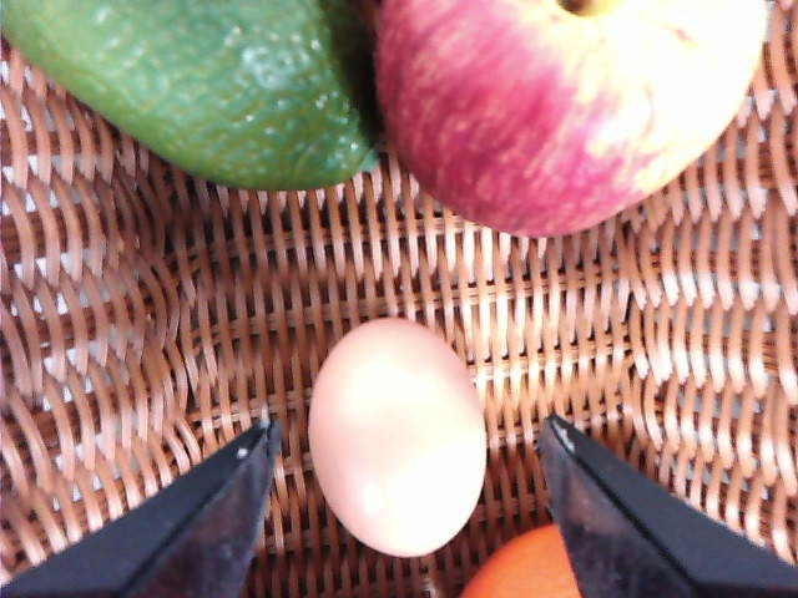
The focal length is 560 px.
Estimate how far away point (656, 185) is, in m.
0.107
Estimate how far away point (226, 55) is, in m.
0.102
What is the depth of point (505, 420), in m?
0.170
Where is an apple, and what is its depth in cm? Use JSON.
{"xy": [561, 105], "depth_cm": 8.8}
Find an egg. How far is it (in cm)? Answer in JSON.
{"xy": [397, 434], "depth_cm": 12.7}
